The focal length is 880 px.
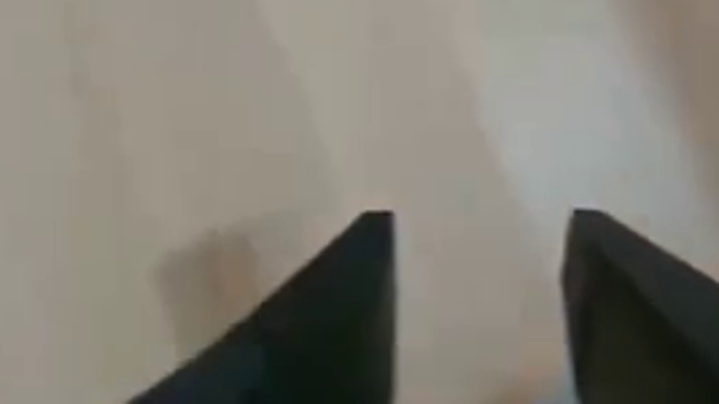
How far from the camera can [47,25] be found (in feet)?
0.74

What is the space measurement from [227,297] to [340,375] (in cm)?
14.8

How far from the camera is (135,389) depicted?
210mm

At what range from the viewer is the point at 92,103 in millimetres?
221

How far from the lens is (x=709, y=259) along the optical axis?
8.08 inches

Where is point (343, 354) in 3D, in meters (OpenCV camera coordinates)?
(-0.001, 0.012, 0.070)

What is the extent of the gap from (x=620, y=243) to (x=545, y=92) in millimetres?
126

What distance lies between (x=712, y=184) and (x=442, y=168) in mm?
65

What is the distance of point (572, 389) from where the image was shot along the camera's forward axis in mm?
203

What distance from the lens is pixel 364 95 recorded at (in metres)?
0.22

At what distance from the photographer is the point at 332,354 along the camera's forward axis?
2.73 inches

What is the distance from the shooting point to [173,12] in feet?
0.73

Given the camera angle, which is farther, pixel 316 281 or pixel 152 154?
pixel 152 154

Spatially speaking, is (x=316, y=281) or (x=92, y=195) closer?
(x=316, y=281)

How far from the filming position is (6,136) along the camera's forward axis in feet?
0.72

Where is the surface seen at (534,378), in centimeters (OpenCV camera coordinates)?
(4.0, 4.0, 20.4)

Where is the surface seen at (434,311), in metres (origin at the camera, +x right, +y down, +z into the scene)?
(0.018, 0.025, 0.208)

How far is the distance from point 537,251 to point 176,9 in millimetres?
109

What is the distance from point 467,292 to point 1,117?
0.12 meters

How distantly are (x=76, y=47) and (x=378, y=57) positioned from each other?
7.7 cm
